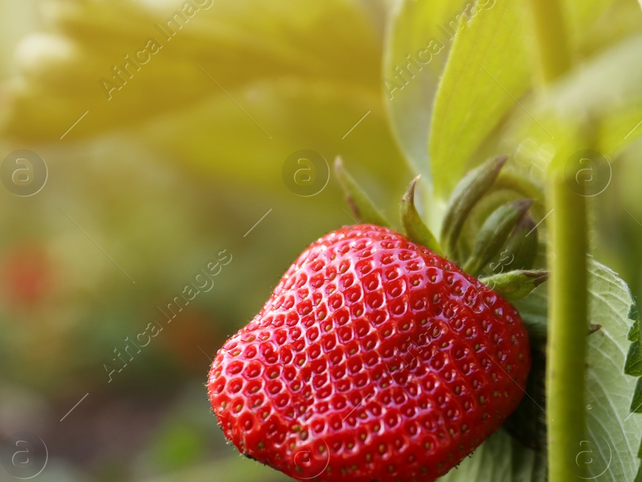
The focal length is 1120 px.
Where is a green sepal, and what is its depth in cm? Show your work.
Position in the image: (467, 201)
Edges: (444, 248), (499, 154)
Size in pixels = √((499 − 444)² + (248 − 154)²) = 109 px
True size ≈ 1.4 cm
Depth = focal length × true size ÷ size in pixels = 1120 × 1.4 ÷ 109 = 14.4 cm
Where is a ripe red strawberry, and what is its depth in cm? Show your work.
Position in the image: (371, 367)
Edges: (213, 401), (523, 331)
Size in pixels = √((523 − 213)² + (401 − 331)²) = 318 px
True size ≈ 3.8 cm
Depth = focal length × true size ÷ size in pixels = 1120 × 3.8 ÷ 318 = 13.4 cm
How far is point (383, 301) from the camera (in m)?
0.136
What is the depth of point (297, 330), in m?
0.138
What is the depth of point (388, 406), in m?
0.132
